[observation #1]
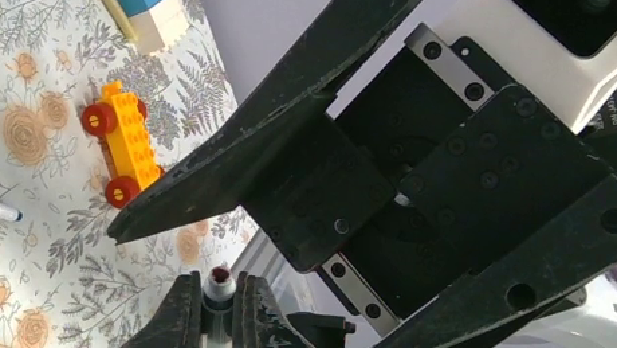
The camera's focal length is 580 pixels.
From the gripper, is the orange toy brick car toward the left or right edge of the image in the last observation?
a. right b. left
b.
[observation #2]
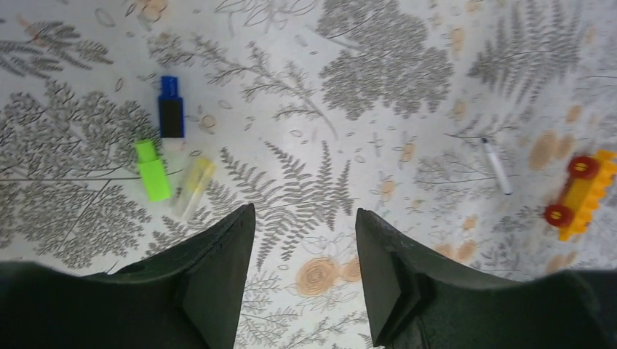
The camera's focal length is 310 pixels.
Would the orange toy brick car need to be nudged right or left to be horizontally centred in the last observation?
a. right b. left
b.
